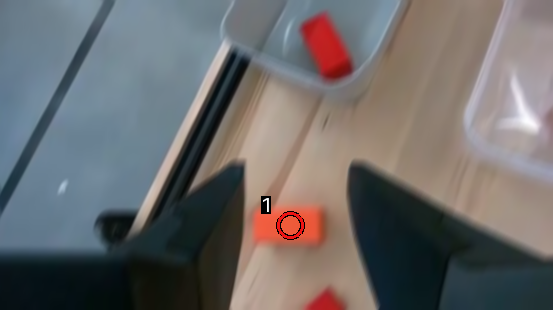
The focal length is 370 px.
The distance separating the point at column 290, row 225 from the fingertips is 0.229 metres.
